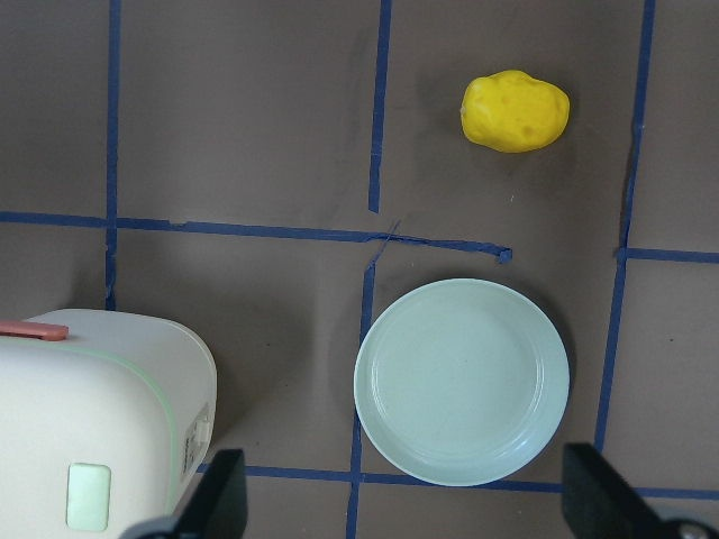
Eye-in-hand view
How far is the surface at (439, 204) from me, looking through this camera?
About 49.1 cm
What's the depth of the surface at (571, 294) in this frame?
About 50.1 cm
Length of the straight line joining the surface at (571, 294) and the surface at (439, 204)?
About 15.3 cm
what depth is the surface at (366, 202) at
About 49.1 cm
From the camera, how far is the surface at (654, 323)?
About 50.4 cm
